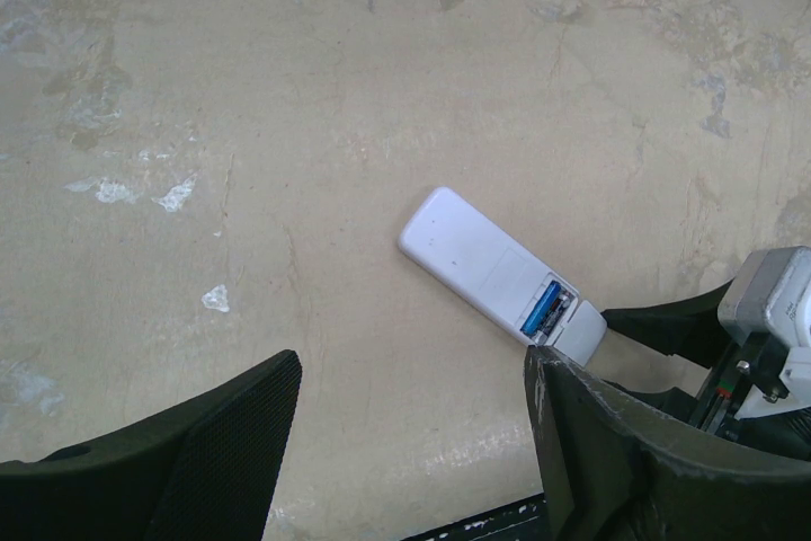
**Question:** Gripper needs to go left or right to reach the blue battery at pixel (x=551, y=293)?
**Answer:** right

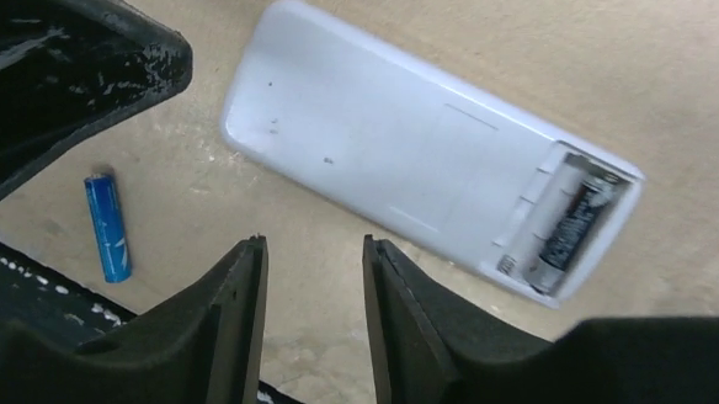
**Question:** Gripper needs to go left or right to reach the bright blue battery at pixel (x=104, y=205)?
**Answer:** left

